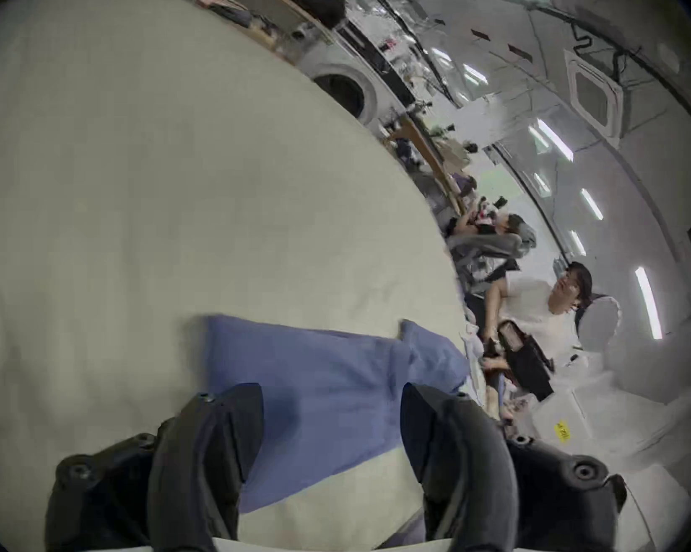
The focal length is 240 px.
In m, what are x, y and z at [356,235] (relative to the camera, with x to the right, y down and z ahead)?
(0.016, -0.060, 0.354)

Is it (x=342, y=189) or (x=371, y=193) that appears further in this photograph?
(x=371, y=193)

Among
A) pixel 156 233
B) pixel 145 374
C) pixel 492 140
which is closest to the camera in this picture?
pixel 145 374

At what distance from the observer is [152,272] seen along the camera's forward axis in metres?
0.115

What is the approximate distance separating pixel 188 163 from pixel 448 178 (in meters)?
1.724

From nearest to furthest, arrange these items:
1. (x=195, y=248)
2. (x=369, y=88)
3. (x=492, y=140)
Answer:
(x=195, y=248) < (x=369, y=88) < (x=492, y=140)

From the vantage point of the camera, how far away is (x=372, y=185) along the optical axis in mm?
542

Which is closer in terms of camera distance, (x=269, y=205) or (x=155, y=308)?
(x=155, y=308)

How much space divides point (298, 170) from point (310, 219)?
0.275 ft

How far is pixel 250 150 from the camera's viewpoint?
0.237m

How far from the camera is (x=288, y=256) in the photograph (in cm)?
22.1

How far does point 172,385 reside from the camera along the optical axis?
101 mm

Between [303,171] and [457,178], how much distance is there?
2.012m

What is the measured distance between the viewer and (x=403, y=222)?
616mm

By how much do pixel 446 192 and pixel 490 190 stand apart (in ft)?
12.501

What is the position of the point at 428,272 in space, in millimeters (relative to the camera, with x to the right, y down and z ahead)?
(220, -10, 613)

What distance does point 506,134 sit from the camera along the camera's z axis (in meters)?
5.098

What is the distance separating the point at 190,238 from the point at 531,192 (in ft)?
32.594

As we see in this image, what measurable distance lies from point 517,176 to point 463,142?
3.598 metres

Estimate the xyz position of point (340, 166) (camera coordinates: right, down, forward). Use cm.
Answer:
(-0.7, -21.3, 43.4)

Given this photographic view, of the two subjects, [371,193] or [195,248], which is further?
[371,193]

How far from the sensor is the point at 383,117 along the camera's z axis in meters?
1.104

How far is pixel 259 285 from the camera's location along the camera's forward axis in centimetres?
18.1
